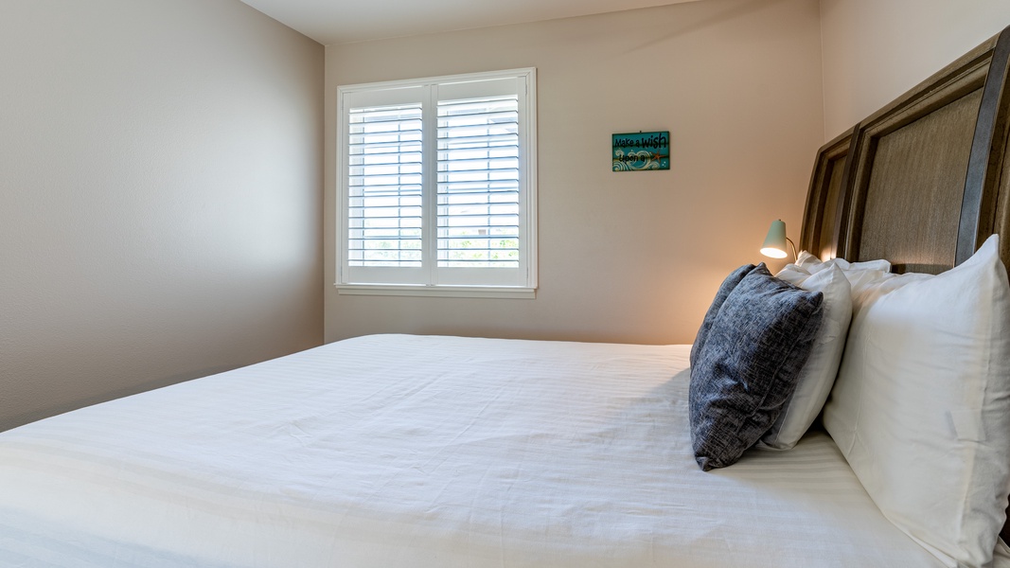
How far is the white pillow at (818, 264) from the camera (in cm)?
166.5
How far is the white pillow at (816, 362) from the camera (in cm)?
100.5
